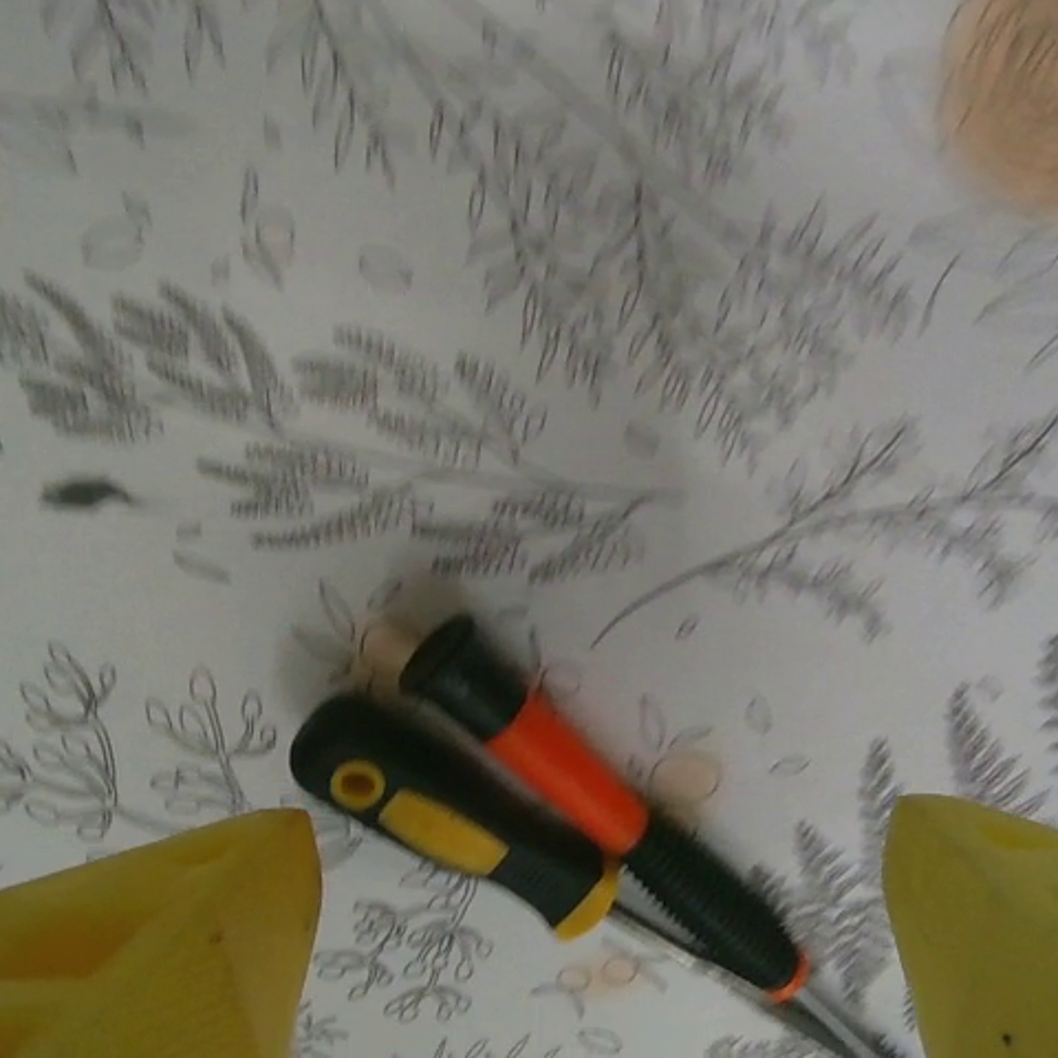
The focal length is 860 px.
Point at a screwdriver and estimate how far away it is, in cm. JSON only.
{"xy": [450, 671], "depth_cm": 13.4}
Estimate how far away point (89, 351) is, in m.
0.13
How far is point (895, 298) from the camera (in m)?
0.14
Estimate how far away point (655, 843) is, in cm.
15.0
